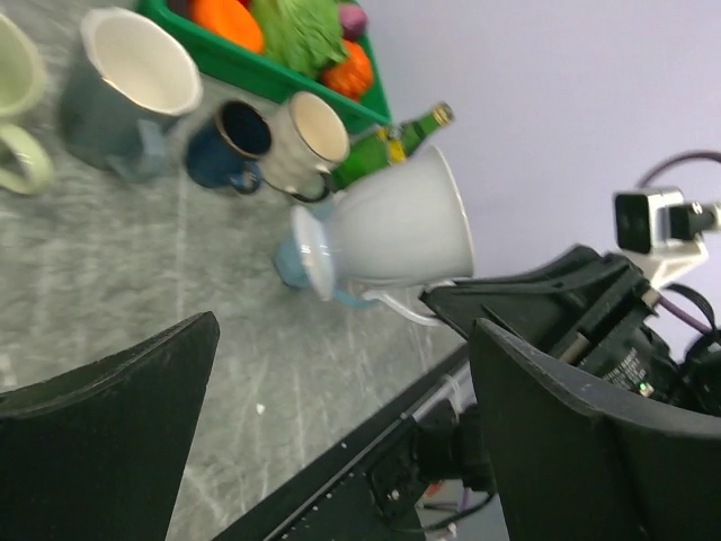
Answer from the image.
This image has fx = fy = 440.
Prompt: I'd like the distance from the camera to point 435,249. I need it in cm.
Response: 24.5 centimeters

Prompt: in the picture how much farther away point 597,147 is than point 705,221
I need it in cm.
Response: 36.1 centimeters

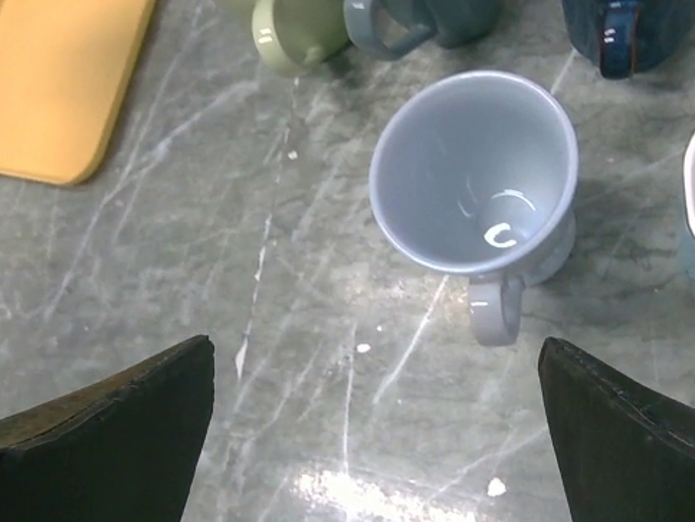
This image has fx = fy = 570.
Prompt: I'd like the distance from the camera to point 567,351. I need it in cm.
Response: 12.5 centimeters

Prompt: in the picture how much farther away point 203,76 is than point 576,371
I need it in cm.
Response: 33.1 centimeters

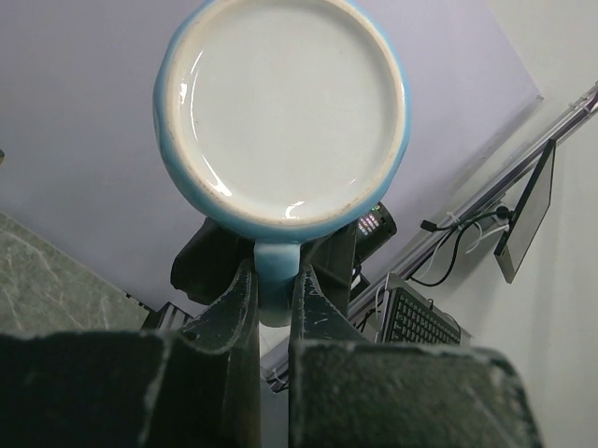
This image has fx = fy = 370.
Prompt: I'd like the distance from the camera to point 591,288. I need it in cm.
Response: 95.5 centimeters

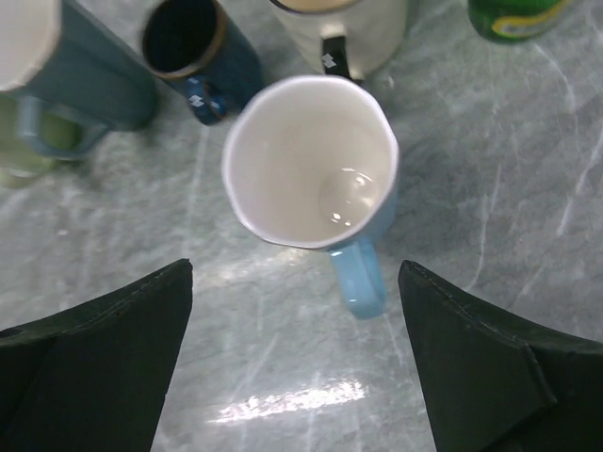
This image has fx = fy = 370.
Prompt: I'd like the distance from the camera to point 446,377. I need it in cm.
Response: 9.9 centimeters

